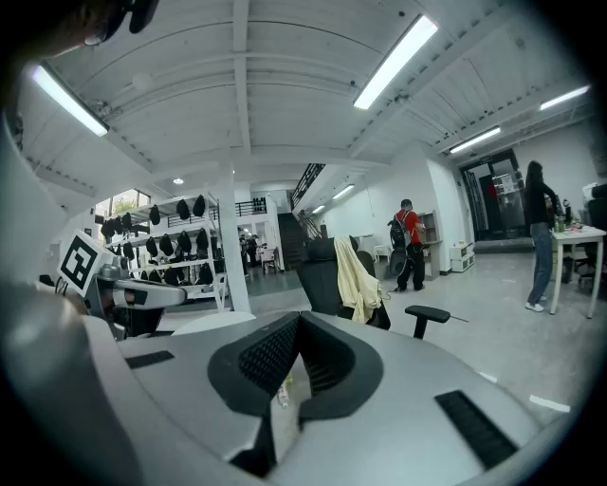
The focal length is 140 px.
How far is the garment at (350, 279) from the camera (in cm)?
83.6
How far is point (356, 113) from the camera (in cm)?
168.4
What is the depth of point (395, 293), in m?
2.115
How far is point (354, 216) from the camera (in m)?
4.737
